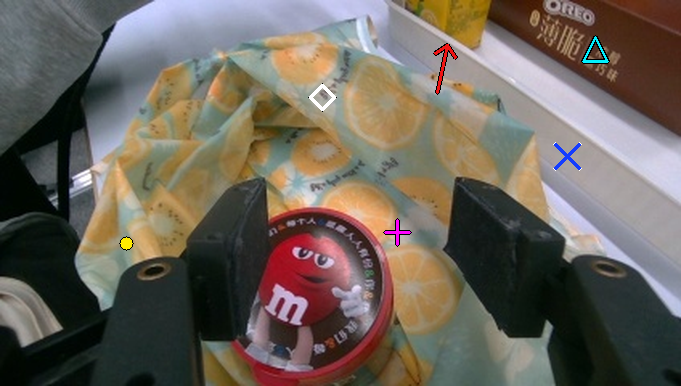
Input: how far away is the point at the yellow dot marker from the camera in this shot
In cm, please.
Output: 15.4 centimeters
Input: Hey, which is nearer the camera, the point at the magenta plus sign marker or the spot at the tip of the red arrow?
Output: the point at the magenta plus sign marker
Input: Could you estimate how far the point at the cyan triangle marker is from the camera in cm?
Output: 24.1 centimeters
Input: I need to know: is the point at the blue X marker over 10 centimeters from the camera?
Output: yes
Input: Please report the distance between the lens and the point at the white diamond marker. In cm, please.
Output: 20.9 centimeters
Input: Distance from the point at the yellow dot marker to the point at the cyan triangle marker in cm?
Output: 31.0 centimeters
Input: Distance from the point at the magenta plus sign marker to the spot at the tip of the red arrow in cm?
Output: 14.4 centimeters
